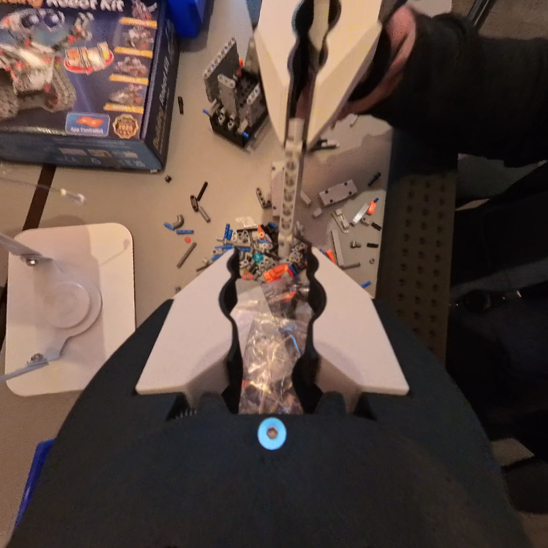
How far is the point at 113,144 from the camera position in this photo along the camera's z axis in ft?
0.979

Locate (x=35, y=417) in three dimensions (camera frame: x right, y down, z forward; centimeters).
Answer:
(-31.2, 18.8, 30.1)

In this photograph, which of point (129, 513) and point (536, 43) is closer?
point (129, 513)

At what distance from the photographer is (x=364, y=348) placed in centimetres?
7.2

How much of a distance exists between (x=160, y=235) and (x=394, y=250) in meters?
0.337

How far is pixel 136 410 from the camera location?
0.057 m

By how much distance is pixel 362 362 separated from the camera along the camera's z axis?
0.223 ft

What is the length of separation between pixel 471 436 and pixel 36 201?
0.506 meters

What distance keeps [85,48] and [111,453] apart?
0.472 meters

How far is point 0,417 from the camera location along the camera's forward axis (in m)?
0.300

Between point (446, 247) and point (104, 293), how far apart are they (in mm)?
487

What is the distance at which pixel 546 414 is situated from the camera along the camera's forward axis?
0.251 metres

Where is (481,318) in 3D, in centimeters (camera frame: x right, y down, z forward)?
(27.8, 6.0, 30.9)

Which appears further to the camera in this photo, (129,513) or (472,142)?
(472,142)

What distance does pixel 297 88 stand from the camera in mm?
144

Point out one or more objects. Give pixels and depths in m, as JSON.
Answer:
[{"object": "dark blue kit box", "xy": [85, 80], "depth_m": 0.297}, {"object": "grey table", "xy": [119, 196], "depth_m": 0.342}]

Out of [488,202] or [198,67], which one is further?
[198,67]

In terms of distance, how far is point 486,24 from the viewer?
128.8cm
